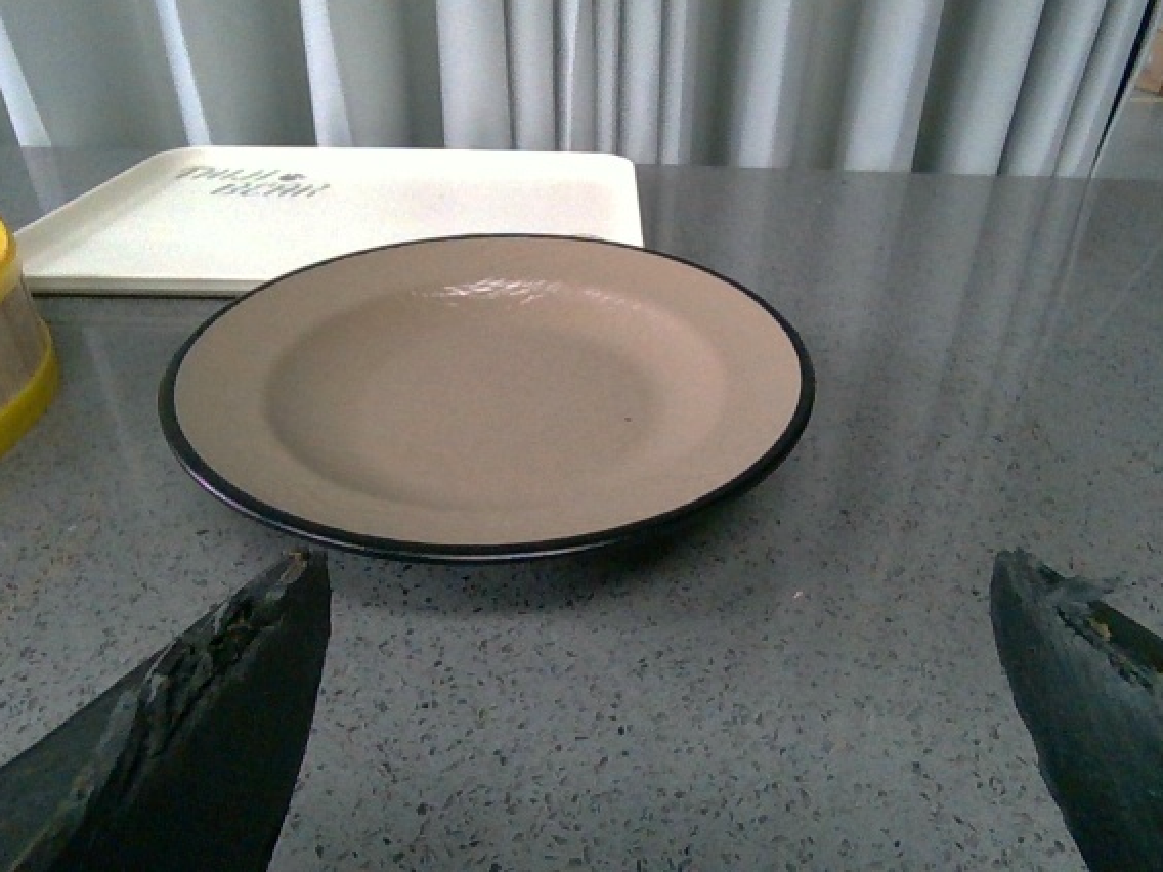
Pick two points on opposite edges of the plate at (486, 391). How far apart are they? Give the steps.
True size: about 21.2 cm
Edge pixels: (158, 399), (813, 399)
Size in the image = 813 - 158 = 655 px
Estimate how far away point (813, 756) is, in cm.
20.6
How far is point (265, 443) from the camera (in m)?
0.260
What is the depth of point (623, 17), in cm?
64.0
